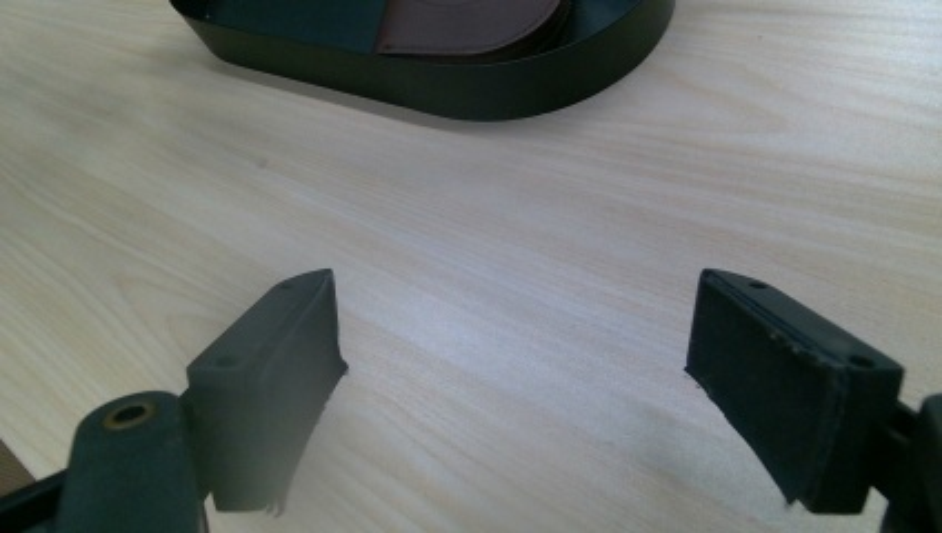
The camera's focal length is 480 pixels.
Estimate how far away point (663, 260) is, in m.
0.162
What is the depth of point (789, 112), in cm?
17.7
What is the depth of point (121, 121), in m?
0.277
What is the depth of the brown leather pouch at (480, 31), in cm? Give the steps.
Actual size ≈ 7.8 cm
Edge pixels: (381, 31), (560, 31)
Size in pixels = 560 - 381 = 179 px
Distance = focal length × actual size / size in pixels = 480 × 7.8 / 179 = 20.9 cm
